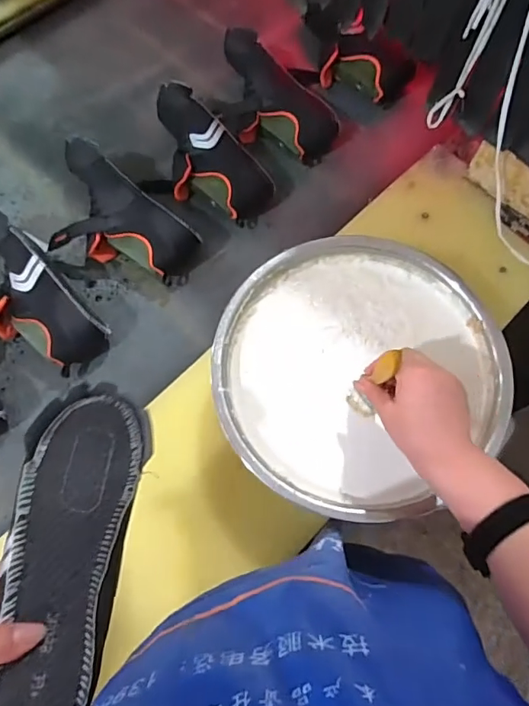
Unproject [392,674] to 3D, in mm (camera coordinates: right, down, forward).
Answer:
(60, 152, 225)

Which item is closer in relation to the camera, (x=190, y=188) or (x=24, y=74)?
(x=190, y=188)

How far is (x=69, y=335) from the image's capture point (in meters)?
0.65

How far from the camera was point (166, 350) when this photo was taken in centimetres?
70.8

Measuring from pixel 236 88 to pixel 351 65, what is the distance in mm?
212

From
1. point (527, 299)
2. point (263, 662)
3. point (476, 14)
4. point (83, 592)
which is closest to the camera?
point (263, 662)

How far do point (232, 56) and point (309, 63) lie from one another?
17.6cm

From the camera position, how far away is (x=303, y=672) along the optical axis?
226 mm

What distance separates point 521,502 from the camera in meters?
0.38

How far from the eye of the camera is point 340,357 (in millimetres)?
585

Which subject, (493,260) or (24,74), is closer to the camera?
(493,260)

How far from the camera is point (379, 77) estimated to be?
0.84 meters

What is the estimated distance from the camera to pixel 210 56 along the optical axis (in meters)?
0.92

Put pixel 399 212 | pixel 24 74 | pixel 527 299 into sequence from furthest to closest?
1. pixel 24 74
2. pixel 399 212
3. pixel 527 299

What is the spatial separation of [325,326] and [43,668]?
433mm

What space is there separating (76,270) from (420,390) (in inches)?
22.60

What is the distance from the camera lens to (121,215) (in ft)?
2.30

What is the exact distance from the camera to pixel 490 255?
2.338 feet

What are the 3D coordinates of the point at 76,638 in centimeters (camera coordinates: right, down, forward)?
(-13.2, 20.0, 33.4)

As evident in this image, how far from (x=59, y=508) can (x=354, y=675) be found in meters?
0.25

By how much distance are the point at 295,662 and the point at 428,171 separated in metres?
0.74

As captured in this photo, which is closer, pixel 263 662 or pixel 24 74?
pixel 263 662

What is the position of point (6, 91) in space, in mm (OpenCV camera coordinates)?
(-473, -479, 875)
